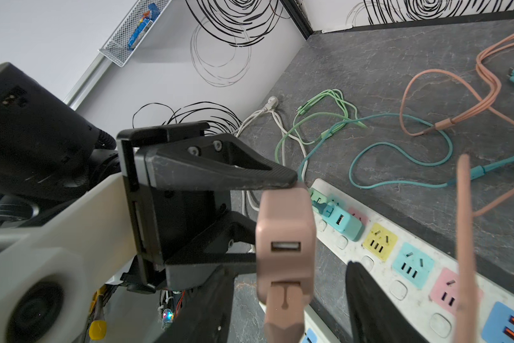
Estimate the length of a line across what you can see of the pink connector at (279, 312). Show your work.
Actual size ~ 1.5 cm
Opposite edges: (265, 311), (304, 314)
Size in pixels = sqrt((304 - 265)**2 + (314 - 311)**2) = 39 px
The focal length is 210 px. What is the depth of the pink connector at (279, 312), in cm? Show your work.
Depth = focal length * actual size / size in pixels = 210 * 1.5 / 39 = 8.1 cm
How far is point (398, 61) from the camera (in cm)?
44.0
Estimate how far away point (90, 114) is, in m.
0.582
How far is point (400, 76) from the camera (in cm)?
41.8
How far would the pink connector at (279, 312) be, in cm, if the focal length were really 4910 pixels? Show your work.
Depth = focal length * actual size / size in pixels = 4910 * 1.5 / 39 = 188.8 cm
